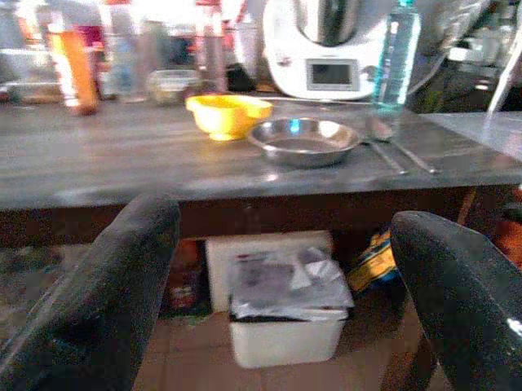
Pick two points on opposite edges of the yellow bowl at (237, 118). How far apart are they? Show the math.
Actual size ≈ 11.5 cm
Edges: (194, 118), (266, 118)
Apparent size = 266 − 194 = 72 px
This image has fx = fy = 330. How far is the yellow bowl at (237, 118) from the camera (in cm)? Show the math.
Depth = focal length × actual size / apparent size = 330 × 11.5 / 72 = 52.7 cm
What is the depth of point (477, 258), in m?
0.070
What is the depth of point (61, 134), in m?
0.556
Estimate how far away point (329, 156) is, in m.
0.419
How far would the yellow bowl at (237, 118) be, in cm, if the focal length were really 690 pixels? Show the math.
Depth = focal length × actual size / apparent size = 690 × 11.5 / 72 = 110.2 cm
